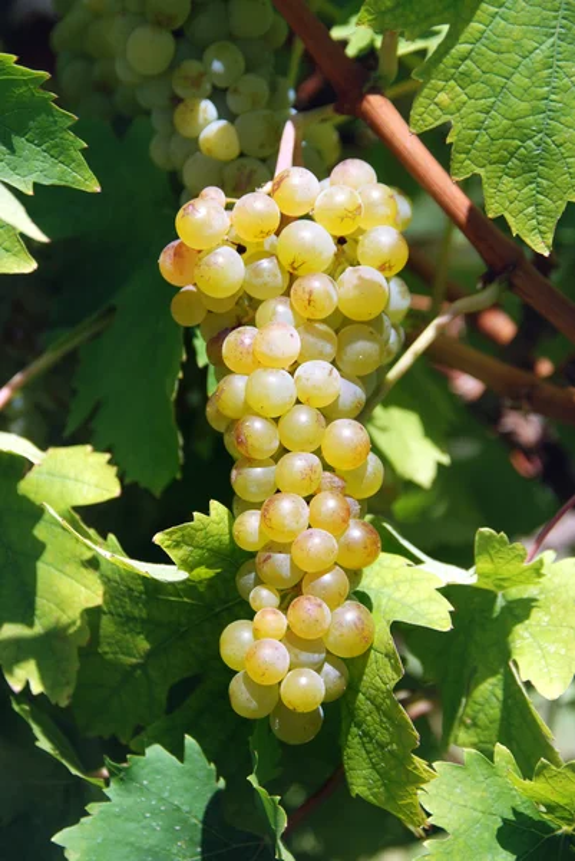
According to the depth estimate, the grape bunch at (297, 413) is 48.2 centimeters from the camera.
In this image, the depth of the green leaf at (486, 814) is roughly 49.1 centimeters.
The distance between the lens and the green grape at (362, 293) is 49.4 centimeters.
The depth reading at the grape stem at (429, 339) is 54.0 centimeters.
